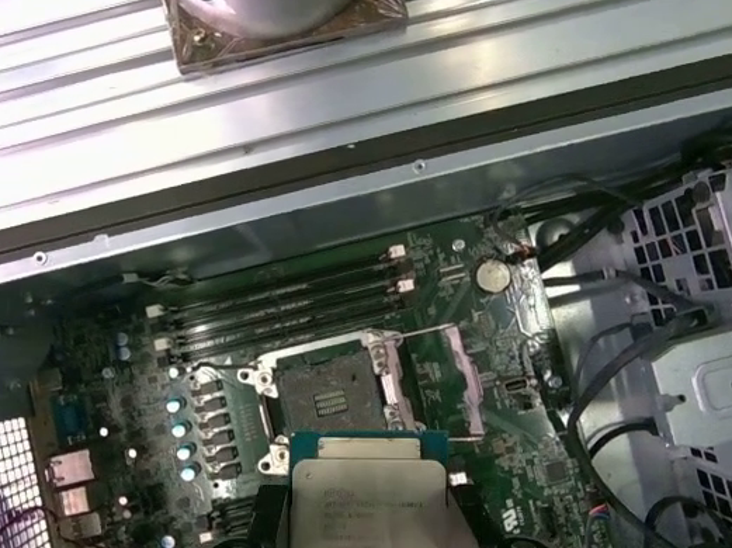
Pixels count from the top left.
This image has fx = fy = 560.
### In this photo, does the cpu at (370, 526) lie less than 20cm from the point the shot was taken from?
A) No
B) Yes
B) Yes

